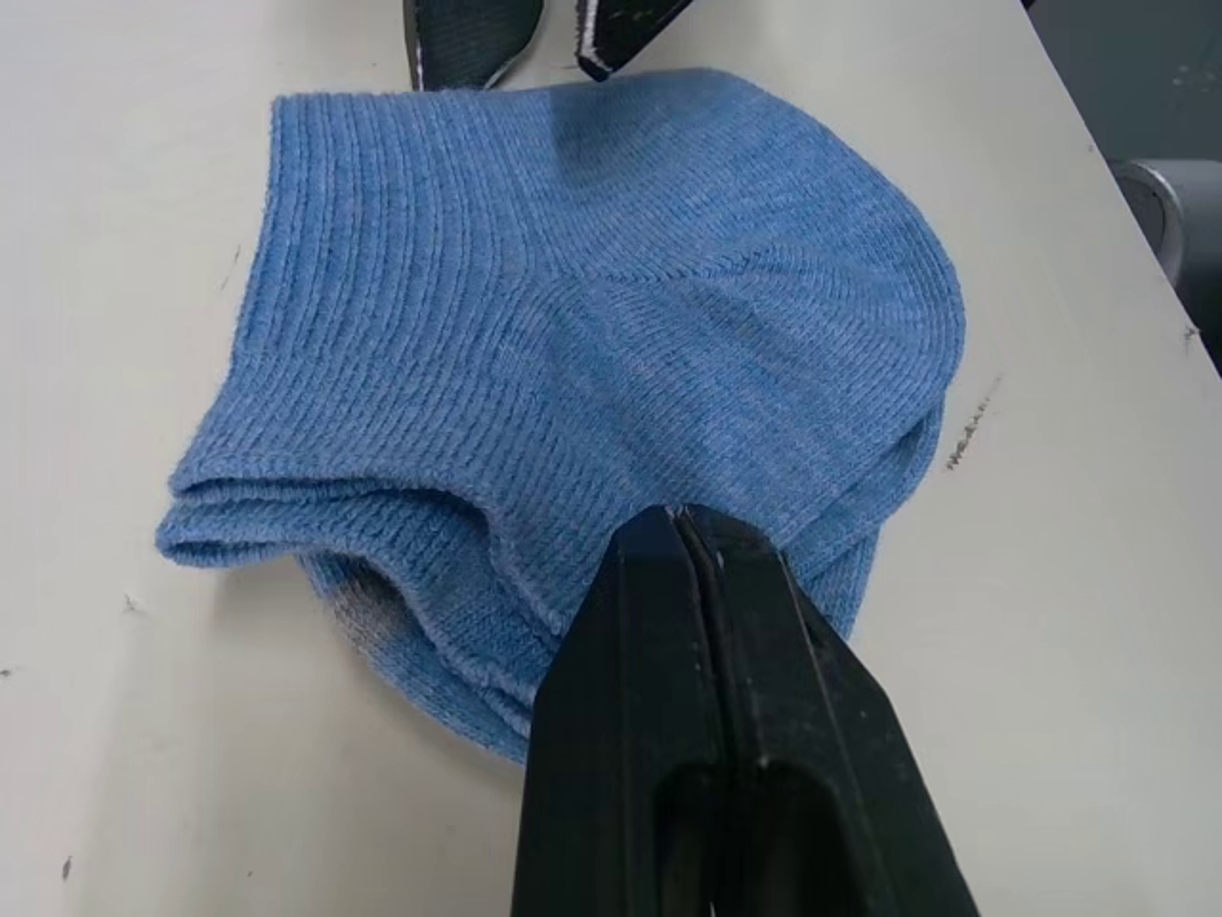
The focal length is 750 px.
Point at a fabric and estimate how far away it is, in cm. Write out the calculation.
Location: (575, 365)
Edge pixels: (240, 311), (908, 498)
Size in pixels = √((908 - 240)² + (498 - 311)²) = 694 px
True size ≈ 9.3 cm
Distance = focal length × true size / size in pixels = 750 × 9.3 / 694 = 10.1 cm
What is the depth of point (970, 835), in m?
0.08
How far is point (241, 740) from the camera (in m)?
0.09
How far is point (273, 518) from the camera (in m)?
0.09
